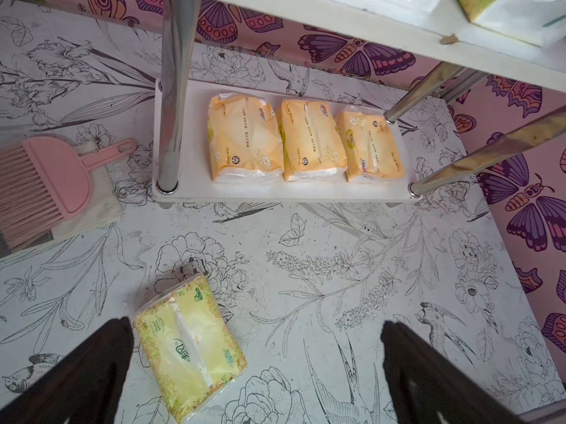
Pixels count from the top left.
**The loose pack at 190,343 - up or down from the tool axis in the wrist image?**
Down.

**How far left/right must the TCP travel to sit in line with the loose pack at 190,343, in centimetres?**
Left 8.0 cm.

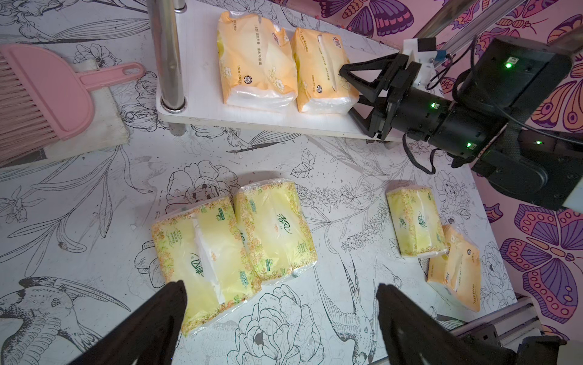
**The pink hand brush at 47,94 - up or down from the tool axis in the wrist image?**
Up.

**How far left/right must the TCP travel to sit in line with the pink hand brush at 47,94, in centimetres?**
Left 29.3 cm.

